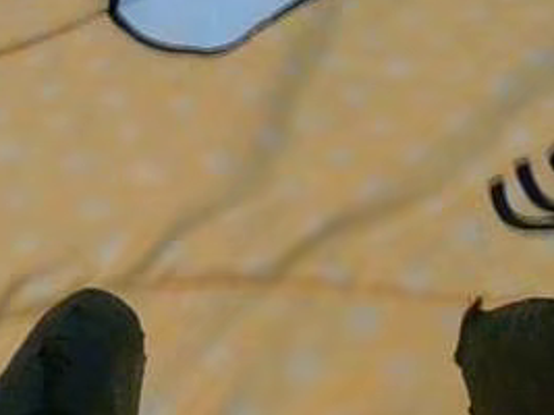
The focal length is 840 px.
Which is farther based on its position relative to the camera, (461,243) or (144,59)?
(144,59)

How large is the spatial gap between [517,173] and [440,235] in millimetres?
48

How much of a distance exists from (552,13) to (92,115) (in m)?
0.227

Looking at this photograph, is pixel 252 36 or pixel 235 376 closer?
pixel 235 376

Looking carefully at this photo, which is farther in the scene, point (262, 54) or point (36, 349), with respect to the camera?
point (262, 54)

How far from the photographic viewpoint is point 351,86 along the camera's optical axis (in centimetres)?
36.7

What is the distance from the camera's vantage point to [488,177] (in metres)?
0.325

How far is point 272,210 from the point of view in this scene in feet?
1.014

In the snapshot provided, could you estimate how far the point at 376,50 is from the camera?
388 millimetres

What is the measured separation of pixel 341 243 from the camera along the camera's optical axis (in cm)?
29.8

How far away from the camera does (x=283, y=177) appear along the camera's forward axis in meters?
0.322

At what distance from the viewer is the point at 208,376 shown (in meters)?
0.260

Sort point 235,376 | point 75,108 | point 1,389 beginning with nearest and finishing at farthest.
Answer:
point 1,389, point 235,376, point 75,108

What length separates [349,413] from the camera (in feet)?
0.824

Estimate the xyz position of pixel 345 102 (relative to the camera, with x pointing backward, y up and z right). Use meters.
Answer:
(-0.358, 0.043, 0.028)

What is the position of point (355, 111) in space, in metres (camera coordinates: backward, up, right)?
(-0.354, 0.039, 0.032)

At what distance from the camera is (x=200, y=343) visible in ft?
0.880

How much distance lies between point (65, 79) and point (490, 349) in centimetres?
30.5

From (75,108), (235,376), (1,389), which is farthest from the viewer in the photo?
(75,108)

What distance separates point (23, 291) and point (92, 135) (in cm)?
8.1

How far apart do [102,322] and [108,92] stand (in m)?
0.279

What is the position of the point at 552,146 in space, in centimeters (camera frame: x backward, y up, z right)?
(-34.0, 2.4, 10.9)

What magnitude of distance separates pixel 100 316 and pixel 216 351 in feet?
0.571
